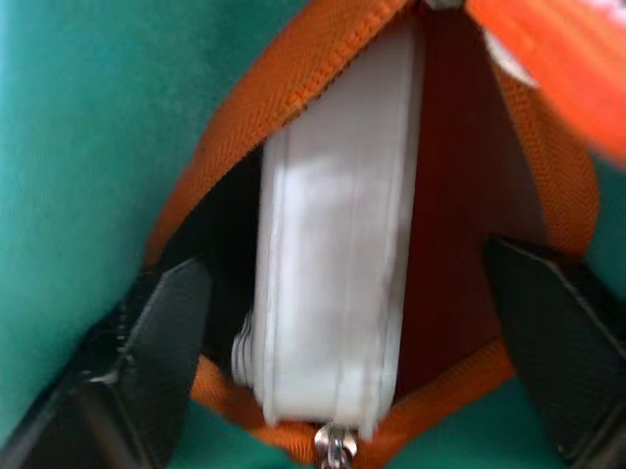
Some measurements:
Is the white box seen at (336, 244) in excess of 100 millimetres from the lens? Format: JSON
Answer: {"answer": false}
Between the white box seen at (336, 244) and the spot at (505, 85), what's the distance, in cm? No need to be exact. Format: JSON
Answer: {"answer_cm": 4}
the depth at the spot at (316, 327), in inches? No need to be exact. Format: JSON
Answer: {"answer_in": 3}
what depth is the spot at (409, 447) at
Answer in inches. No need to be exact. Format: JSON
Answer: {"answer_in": 4}
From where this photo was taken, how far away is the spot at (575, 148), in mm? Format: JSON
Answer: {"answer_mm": 68}
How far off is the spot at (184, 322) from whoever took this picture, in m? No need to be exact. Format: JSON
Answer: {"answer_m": 0.08}
